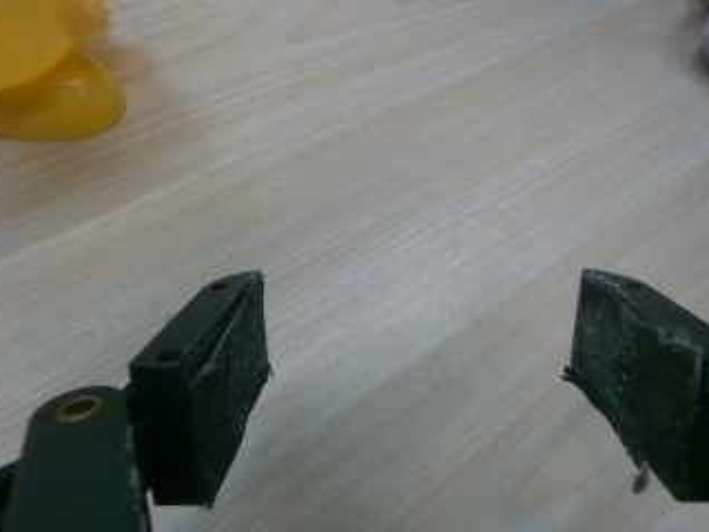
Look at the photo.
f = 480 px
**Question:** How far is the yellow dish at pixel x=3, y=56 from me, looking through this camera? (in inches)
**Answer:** 5.4

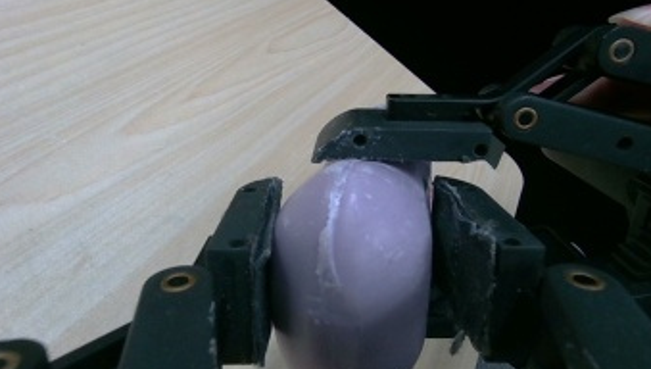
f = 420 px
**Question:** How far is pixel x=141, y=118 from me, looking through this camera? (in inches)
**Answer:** 10.1

